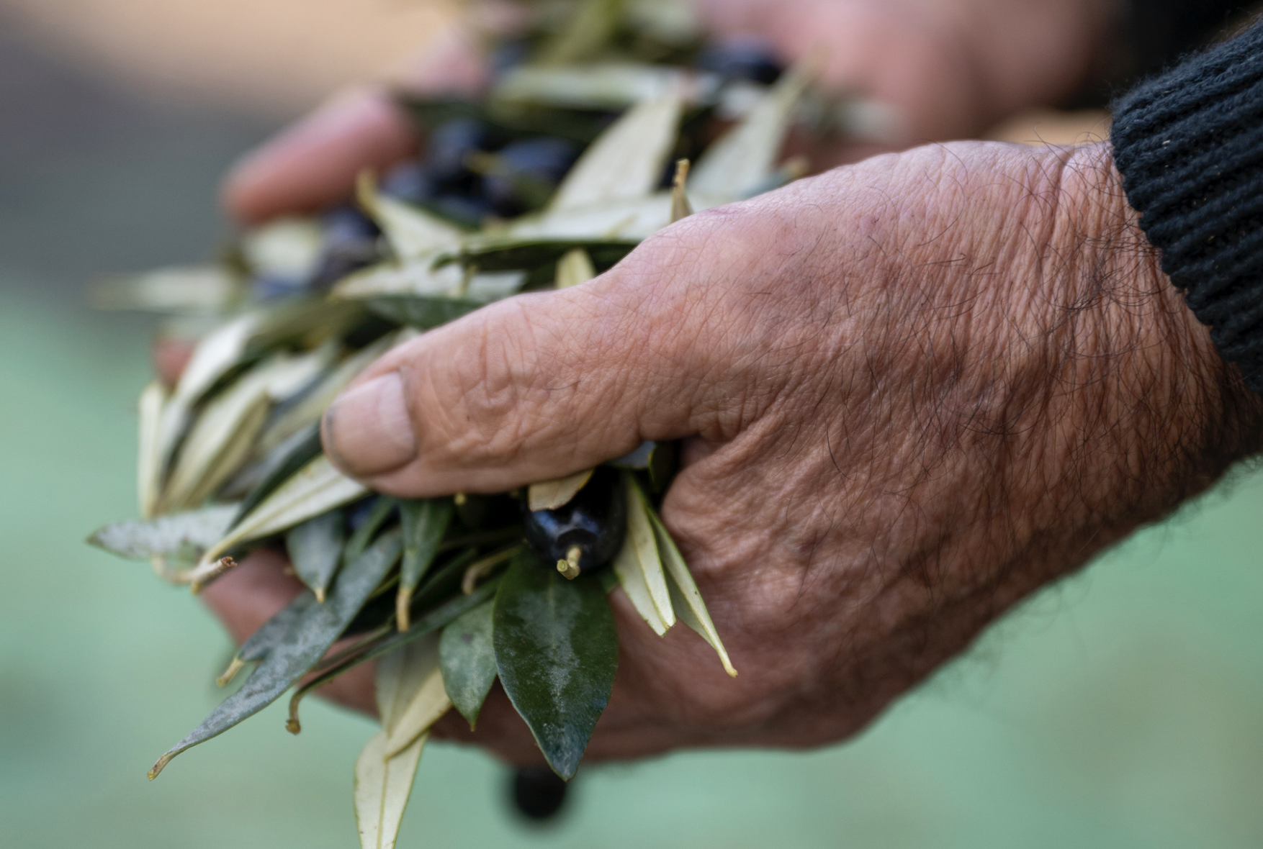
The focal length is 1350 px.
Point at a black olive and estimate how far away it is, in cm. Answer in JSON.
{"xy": [580, 525], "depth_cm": 20.9}
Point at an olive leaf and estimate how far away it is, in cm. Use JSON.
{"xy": [298, 645], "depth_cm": 20.8}
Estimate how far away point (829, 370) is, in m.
0.202
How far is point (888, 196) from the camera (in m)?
0.207
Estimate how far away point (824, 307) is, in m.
0.200
